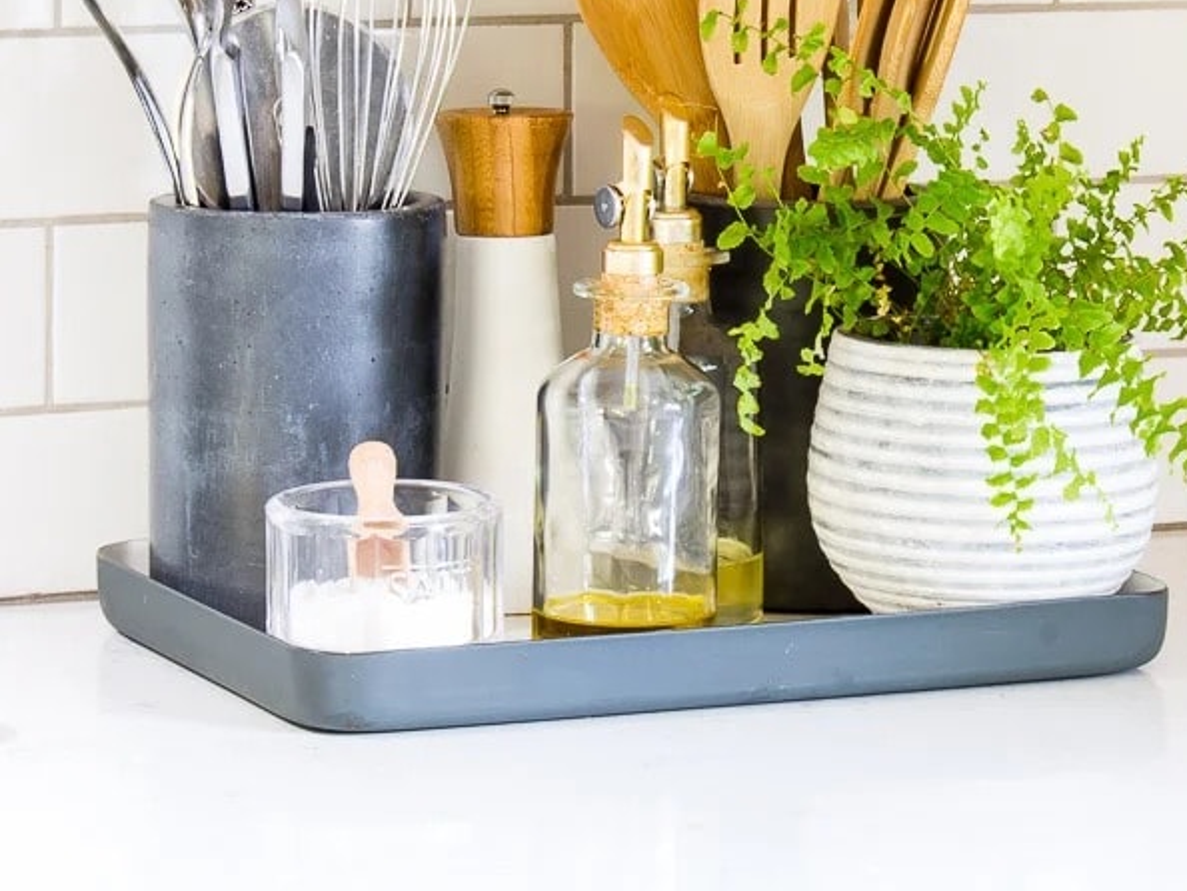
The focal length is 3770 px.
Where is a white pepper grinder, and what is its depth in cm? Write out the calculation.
Location: (504, 312)
Edge pixels: (504, 88), (504, 604)
Size in the image = 604 − 88 = 516 px
True size ≈ 22.4 cm
Distance from the camera = focal length × true size ÷ size in the image = 3770 × 22.4 ÷ 516 = 163.7 cm
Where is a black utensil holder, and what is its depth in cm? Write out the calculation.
Location: (280, 372)
Edge pixels: (174, 586), (358, 212)
Size in the image = √((358 − 174)² + (586 − 212)²) = 417 px
True size ≈ 17.2 cm
Distance from the camera = focal length × true size ÷ size in the image = 3770 × 17.2 ÷ 417 = 155.5 cm
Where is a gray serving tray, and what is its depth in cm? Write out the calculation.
Location: (634, 660)
Edge pixels: (138, 642), (1154, 652)
Size in the image = √((1154 − 138)² + (652 − 642)²) = 1016 px
True size ≈ 41.0 cm
Distance from the camera = focal length × true size ÷ size in the image = 3770 × 41.0 ÷ 1016 = 152.1 cm
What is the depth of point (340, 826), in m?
1.387
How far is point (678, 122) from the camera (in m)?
1.586
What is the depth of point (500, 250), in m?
1.638
